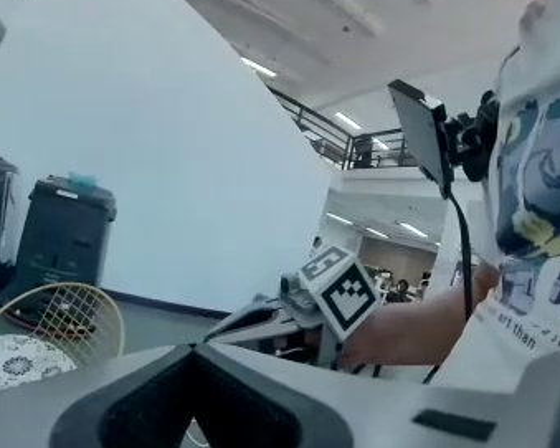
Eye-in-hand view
The point at (166, 0) has a depth from the camera of 185.3 cm.
The point at (359, 308) has a depth from the camera of 26.8 cm.
The point at (286, 338) has a depth from the camera of 27.0 cm.
The point at (5, 349) has a depth from the camera of 45.0 cm.
The point at (331, 295) has a depth from the camera of 26.3 cm.
The point at (316, 319) has a depth from the camera of 27.4 cm.
Seen from the camera, the point at (121, 379) lies at a depth of 6.6 cm.
